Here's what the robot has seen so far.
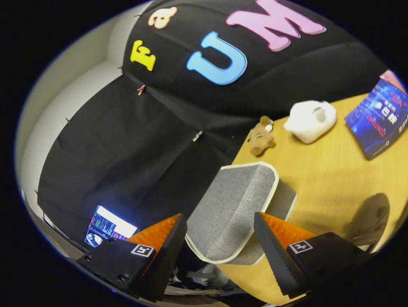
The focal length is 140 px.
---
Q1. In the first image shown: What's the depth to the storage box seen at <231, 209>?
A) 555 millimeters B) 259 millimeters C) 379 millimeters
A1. B

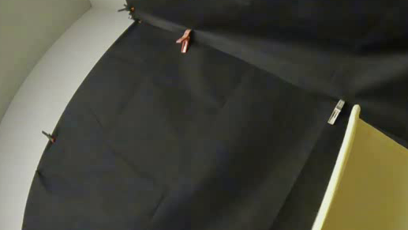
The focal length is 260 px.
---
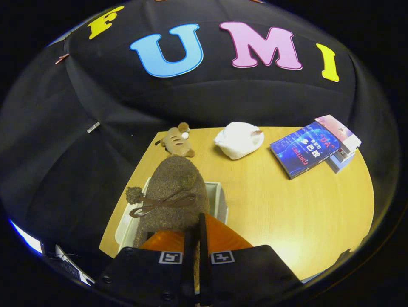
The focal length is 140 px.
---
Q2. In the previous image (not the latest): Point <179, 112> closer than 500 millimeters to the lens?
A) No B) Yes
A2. A

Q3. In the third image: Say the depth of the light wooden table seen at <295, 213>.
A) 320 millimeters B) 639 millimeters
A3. A

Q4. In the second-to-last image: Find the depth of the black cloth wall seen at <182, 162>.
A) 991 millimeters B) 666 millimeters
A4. A

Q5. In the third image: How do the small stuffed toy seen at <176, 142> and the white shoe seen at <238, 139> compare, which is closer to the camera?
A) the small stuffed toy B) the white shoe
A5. B

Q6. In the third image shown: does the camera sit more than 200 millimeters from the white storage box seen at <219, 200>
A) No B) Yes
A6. B

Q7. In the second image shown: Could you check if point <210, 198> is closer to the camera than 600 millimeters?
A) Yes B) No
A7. B

